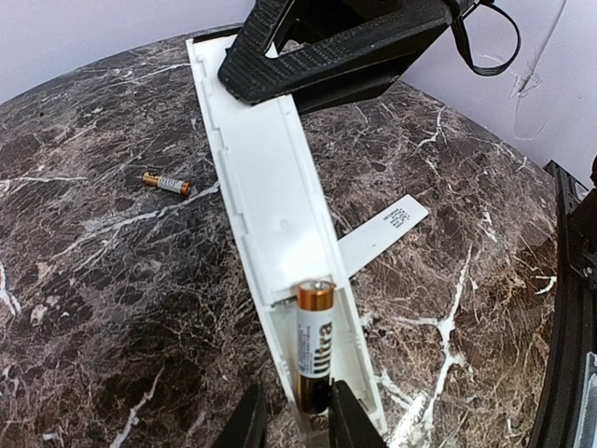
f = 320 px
Query: What's the depth to the point at (x=541, y=358)? (Unit: centimeters)
Result: 20.0 centimeters
Query: What's the depth to the point at (x=140, y=287)? (Unit: centimeters)
Result: 19.6 centimeters
Query: What's the depth to the point at (x=23, y=111)? (Unit: centimeters)
Result: 30.2 centimeters
Query: What's the depth to the point at (x=242, y=300)? (Unit: centimeters)
Result: 20.4 centimeters
Query: What's the depth to the point at (x=427, y=389)? (Unit: centimeters)
Result: 17.9 centimeters
